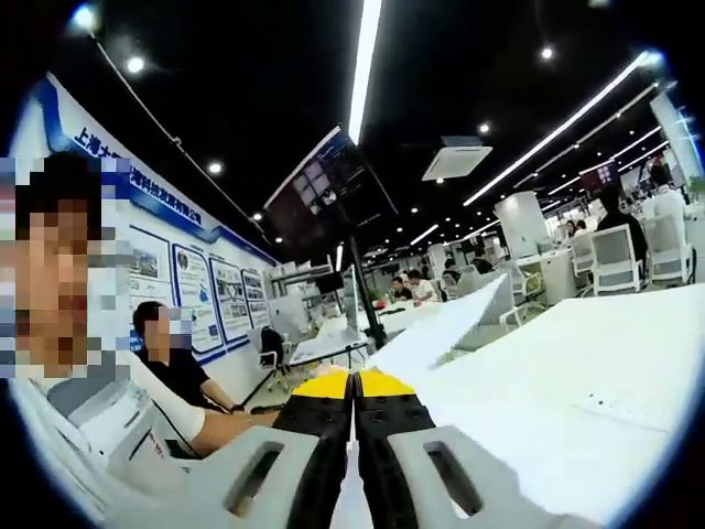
Q1. How much greater is the camera distance to the point at (x=256, y=281) than to the point at (x=165, y=179)? No need to be exact. Reply in plain English.
A1. The gap is 2.4m.

Q2. Does the camera see the point at (x=161, y=207) from a shorter distance than the point at (x=256, y=295)? Reply YES or NO.
A2. YES

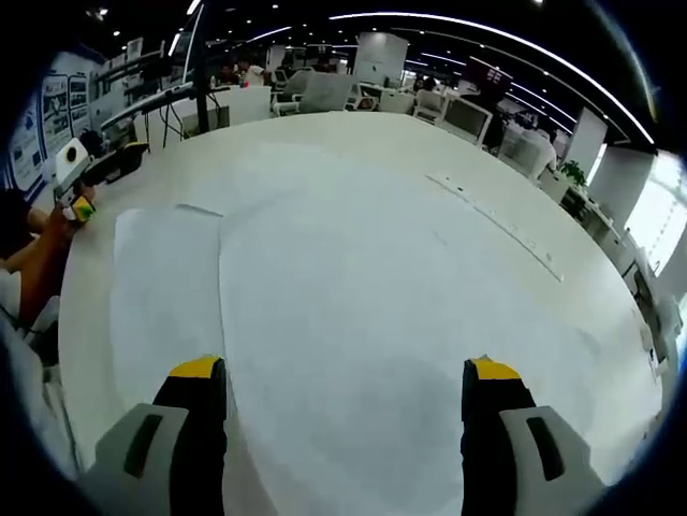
Q3. Does the camera see the point at (x=500, y=210) from a shorter distance than the point at (x=171, y=249)? Reply YES or NO.
A3. NO

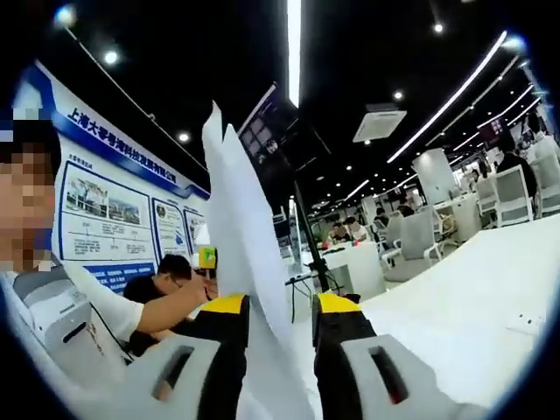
Q4. Does the camera see the point at (x=298, y=348) from a shorter distance than the point at (x=401, y=147)? Reply YES or NO.
A4. YES

